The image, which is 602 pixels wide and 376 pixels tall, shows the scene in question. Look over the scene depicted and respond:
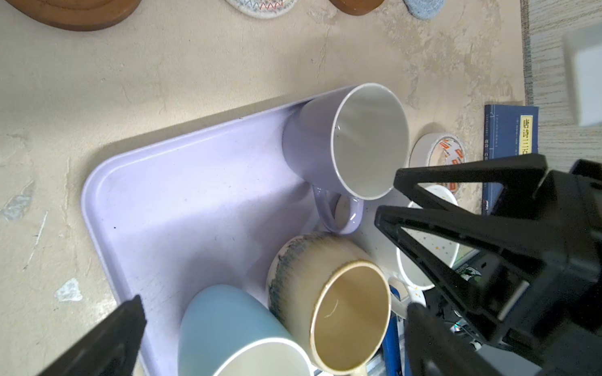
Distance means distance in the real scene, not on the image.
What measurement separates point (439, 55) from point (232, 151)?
339mm

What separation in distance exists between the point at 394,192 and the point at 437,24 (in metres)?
0.283

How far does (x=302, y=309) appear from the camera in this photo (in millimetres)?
212

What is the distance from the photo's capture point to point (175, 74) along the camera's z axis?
0.216 m

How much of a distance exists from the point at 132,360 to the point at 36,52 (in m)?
0.209

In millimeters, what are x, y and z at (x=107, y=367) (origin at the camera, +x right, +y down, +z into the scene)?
(-55, 47, 75)

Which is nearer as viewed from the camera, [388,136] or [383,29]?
[388,136]

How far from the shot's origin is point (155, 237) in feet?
0.730

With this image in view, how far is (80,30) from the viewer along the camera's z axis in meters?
0.177

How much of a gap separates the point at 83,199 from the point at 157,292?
9.5 cm

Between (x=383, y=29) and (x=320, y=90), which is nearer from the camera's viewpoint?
(x=320, y=90)

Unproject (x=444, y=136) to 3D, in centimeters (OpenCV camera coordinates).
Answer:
(19.3, -6.8, 38.8)

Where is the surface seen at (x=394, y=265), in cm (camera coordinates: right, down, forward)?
(7.9, 6.1, 25.1)

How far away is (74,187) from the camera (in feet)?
0.620

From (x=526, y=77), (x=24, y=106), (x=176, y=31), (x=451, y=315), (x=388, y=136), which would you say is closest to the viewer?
(x=24, y=106)

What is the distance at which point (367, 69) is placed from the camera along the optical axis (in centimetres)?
33.0

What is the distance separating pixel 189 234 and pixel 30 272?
0.367ft

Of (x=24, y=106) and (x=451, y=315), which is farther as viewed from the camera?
(x=451, y=315)

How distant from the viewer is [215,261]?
0.253 m

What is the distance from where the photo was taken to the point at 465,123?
450mm

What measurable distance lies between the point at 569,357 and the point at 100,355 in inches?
7.11

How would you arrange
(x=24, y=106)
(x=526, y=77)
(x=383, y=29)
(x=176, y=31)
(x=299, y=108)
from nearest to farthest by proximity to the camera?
(x=24, y=106) < (x=176, y=31) < (x=299, y=108) < (x=383, y=29) < (x=526, y=77)

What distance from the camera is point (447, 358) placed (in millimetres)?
81
